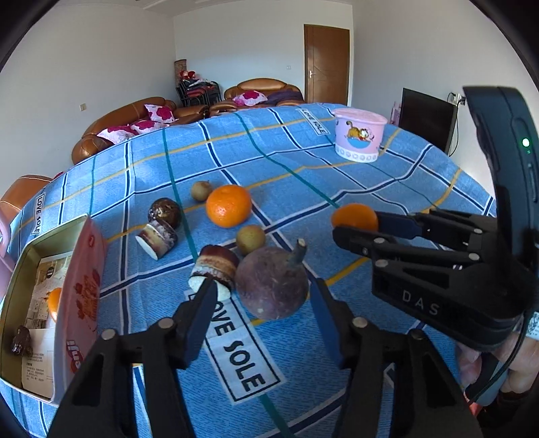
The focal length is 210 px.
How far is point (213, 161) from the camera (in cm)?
32.2
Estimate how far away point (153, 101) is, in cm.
238.9
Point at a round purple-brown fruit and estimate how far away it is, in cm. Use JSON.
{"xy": [272, 283], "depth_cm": 11.3}
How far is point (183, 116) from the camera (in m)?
2.637
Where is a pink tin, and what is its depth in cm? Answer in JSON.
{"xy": [358, 128], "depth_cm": 28.4}
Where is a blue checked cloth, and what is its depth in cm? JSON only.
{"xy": [115, 186], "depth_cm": 27.8}
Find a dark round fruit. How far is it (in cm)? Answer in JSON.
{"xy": [163, 209], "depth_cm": 19.1}
